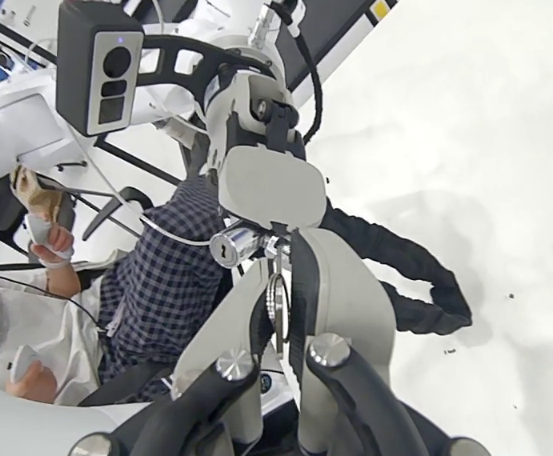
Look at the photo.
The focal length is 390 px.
Give me the depth of the spot at pixel (506, 224).
a. 0.401 m
b. 0.798 m
c. 1.590 m
d. 0.201 m
a.
what is distance of the spot at pixel (417, 453) to the camera
a. 0.105 m
b. 0.062 m
c. 0.180 m
d. 0.036 m
b.
Need depth of the spot at pixel (157, 325) from the camera.
a. 0.525 m
b. 1.101 m
c. 0.760 m
d. 0.363 m
c.
What's the distance from my viewpoint to the spot at pixel (202, 58)?
a. 0.191 m
b. 0.285 m
b.
what is distance of the spot at pixel (194, 198) to the camera
a. 1.493 m
b. 0.791 m
b.
